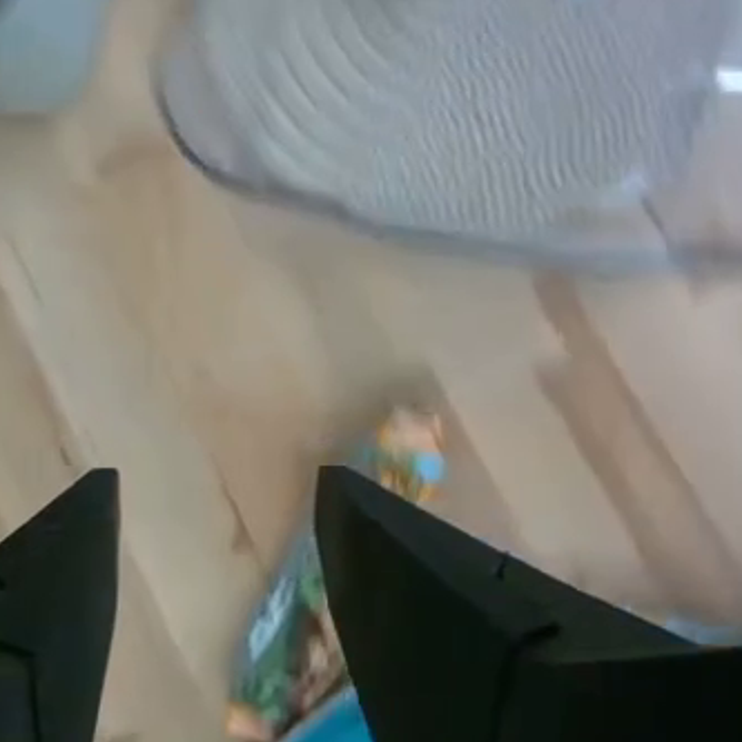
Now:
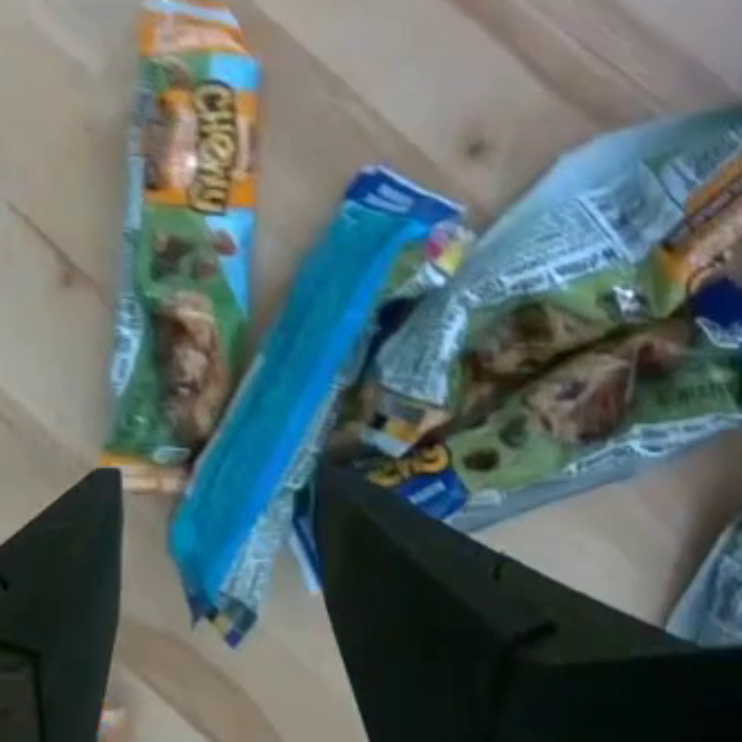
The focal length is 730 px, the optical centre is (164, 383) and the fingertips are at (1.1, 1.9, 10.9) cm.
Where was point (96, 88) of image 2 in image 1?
[317, 420]
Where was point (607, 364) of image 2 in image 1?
out of view
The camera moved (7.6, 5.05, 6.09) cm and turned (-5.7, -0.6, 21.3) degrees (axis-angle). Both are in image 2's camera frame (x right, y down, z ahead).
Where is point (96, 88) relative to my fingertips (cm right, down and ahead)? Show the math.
Same point in image 1: (317, 420)
Lens distortion: small
Corrected for the turn = (317, 420) rotated by (5.7, 0.6, -21.3) degrees = (315, 289)
Shift in x = 315 - 96 = 219 px
Pixels from centre = 315 - 164 = 151 px
Depth = (focal length * move right - pixels from centre * move ahead) / shift = (730 * 7.6 - 151 * 6.09) / 219 = (5548 - 919.59) / 219 = 4628.41 / 219 = 21.1 cm
Right of the camera = (x - centre x) * depth / focal length = (96 - 164) * 21.1 / 730 = -2.0 cm
Down from the camera = (y - centre y) * depth / focal length = (88 - 383) * 21.1 / 730 = -8.5 cm
From the fingertips = (right, down, depth) - fingertips = (-2.0, -8.5, 21.1) - (1.1, 1.9, 10.9) = (-3.1, -10.4, 10.2) cm
Would the fingertips close on that exact spot? no
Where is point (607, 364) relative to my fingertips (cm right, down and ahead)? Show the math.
Same point in image 1: out of view, so can't triangulate
Depth: about 17.9 cm
Right of the camera = (x - centre x) * depth / focal length = (607 - 164) * 17.9 / 730 = 10.9 cm
Down from the camera = (y - centre y) * depth / focal length = (364 - 383) * 17.9 / 730 = -0.5 cm
From the fingertips = (right, down, depth) - fingertips = (10.9, -0.5, 17.9) - (1.1, 1.9, 10.9) = (9.8, -2.4, 7.0) cm
Would the fingertips close on that exact spot? no
